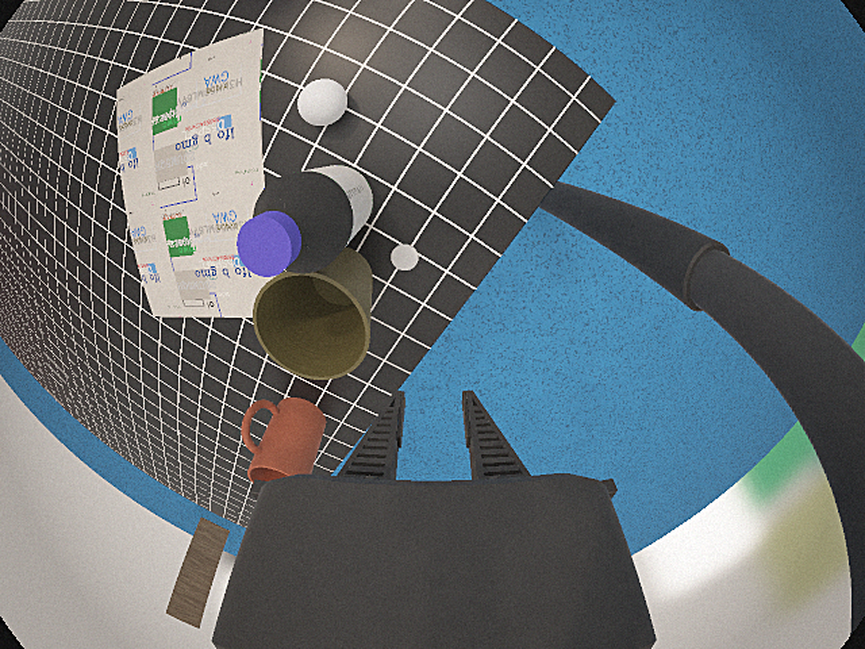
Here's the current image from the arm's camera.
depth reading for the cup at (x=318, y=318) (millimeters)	286
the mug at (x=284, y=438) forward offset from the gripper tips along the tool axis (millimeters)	107
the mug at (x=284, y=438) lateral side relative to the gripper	left
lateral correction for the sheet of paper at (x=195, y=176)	left
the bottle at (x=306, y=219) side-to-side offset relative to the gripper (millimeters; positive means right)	-64
